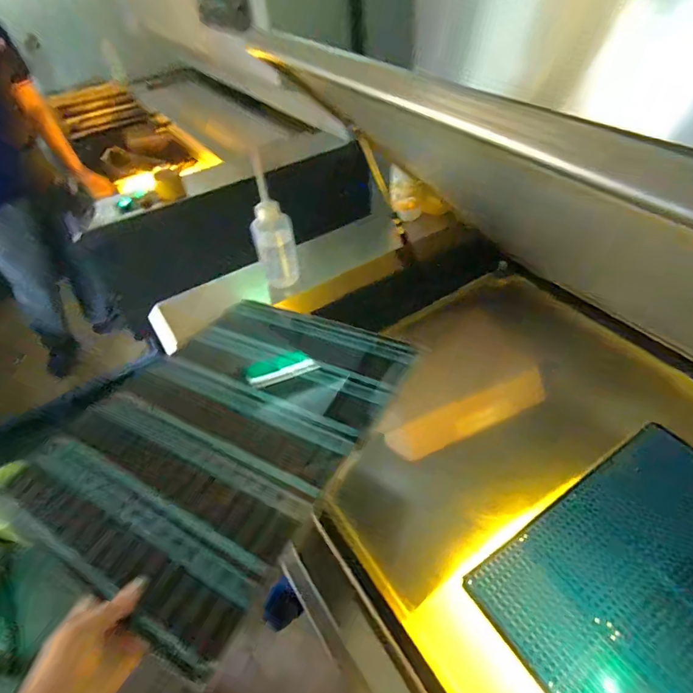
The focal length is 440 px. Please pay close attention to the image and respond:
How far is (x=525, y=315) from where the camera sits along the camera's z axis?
3.530ft

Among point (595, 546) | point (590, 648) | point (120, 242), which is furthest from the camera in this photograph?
point (120, 242)

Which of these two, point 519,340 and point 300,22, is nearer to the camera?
point 519,340

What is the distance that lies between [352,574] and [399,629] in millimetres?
95

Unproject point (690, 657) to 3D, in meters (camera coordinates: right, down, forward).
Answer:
(0.443, 0.400, 0.561)

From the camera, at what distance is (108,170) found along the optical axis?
238.8 cm

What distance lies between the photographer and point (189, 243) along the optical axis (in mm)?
1439

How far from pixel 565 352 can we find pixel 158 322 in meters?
0.926

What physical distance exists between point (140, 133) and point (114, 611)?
262.8cm

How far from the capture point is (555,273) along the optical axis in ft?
3.526

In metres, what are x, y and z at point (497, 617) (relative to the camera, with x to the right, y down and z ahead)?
(0.210, 0.376, 0.605)

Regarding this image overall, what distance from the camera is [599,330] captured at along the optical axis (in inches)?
39.48

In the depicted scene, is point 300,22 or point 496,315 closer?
point 496,315

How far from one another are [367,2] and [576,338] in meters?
1.112

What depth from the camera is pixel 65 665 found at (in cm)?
36.9

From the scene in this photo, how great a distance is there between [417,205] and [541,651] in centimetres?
86.4

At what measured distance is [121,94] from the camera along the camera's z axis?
7.586ft

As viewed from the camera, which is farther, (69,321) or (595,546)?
(69,321)

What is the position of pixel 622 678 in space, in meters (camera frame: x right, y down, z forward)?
(0.347, 0.418, 0.549)

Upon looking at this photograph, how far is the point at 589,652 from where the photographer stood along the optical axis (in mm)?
570

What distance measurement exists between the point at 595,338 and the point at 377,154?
652mm

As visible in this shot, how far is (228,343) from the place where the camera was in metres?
0.733

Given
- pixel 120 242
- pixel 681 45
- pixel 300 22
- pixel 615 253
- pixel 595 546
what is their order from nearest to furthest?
pixel 595 546, pixel 615 253, pixel 300 22, pixel 120 242, pixel 681 45
